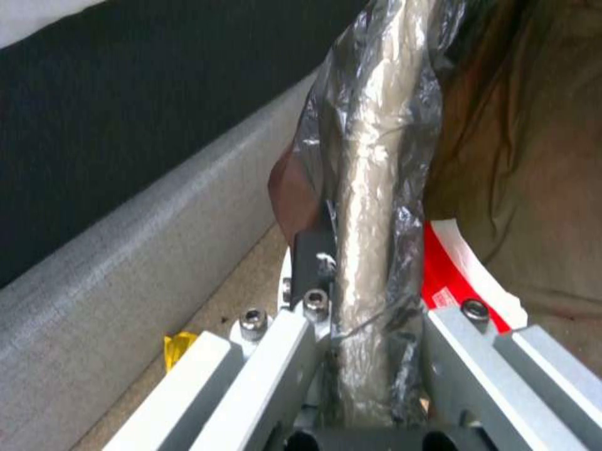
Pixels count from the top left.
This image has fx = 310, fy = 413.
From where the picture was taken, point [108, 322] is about 306 mm away.
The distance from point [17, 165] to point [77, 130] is 40 mm.
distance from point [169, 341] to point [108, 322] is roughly 100 mm
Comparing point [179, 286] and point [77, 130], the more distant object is point [179, 286].
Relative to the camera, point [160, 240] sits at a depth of 301 mm.
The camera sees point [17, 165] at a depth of 206 mm.
